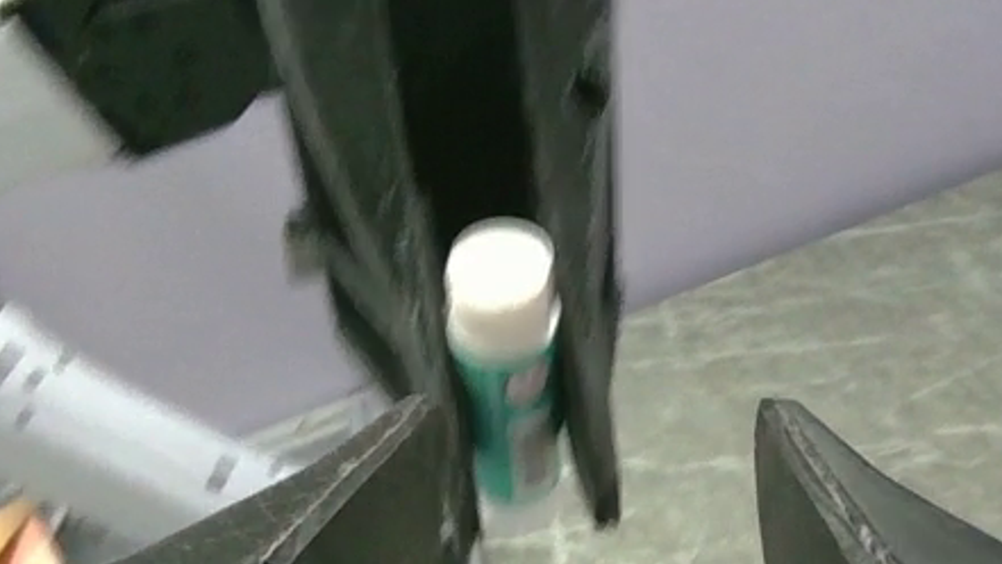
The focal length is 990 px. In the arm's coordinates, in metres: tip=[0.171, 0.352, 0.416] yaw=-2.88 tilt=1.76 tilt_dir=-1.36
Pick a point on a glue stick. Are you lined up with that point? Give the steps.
Glue stick: at (498, 278)
Where the gripper would land if lowered vertically: below the picture
Error right in the picture ≈ -0.017 m
Error up in the picture ≈ 0.029 m
Picture right, in the arm's axes = (cos(yaw), sin(yaw)) = (cos(-2.88), sin(-2.88)) = (-0.966, -0.259)
Picture up, in the arm's axes = (-sin(yaw), cos(yaw)) = (0.259, -0.966)
Move = error right · picture right + error up · picture up = -0.017 · (-0.966, -0.259) + 0.029 · (0.259, -0.966) = (0.024, -0.024) m
New position = tip + move = (0.171, 0.352) + (0.024, -0.024) = (0.195, 0.328) m
Length of the move = √(0.024² + (-0.024)²) = 0.034 m
Lined up (within 0.02 m)? 0.034 ≥ 0.02, so no
